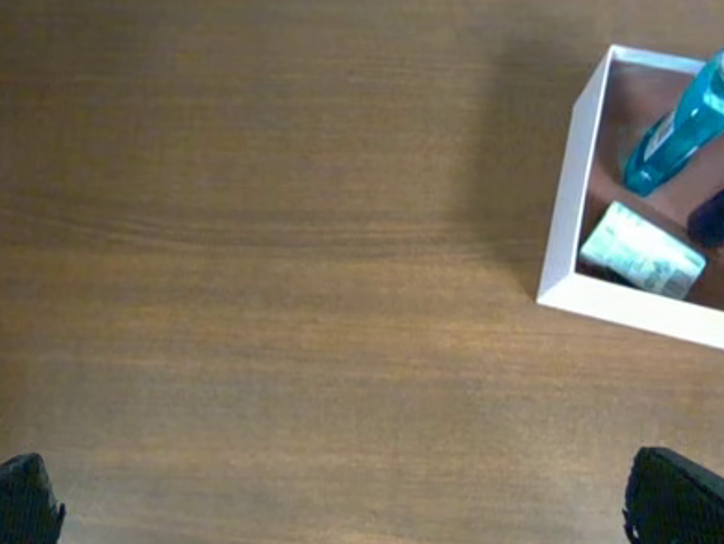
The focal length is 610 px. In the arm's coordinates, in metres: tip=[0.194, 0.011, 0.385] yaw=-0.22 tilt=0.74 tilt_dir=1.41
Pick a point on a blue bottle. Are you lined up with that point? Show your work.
Blue bottle: pixel (721, 95)
Where the gripper would land if lowered straight down: (373, 455)
Error right in the image ~ 0.232 m
Error up in the image ~ 0.232 m
Image right, in the arm's axes = (cos(yaw), sin(yaw)) = (cos(-0.22), sin(-0.22)) = (0.976, -0.218)
Image up, in the arm's axes = (-sin(yaw), cos(yaw)) = (0.218, 0.976)
Move = error right * image right + error up * image up = 0.232 * (0.976, -0.218) + 0.232 * (0.218, 0.976) = (0.277, 0.176) m
Goal = tip + move = (0.194, 0.011) + (0.277, 0.176) = (0.471, 0.187) m
Length of the move = sqrt(0.277**2 + 0.176**2) = 0.328 m
Lined up (within 0.02 m)? 0.328 >= 0.02, so no
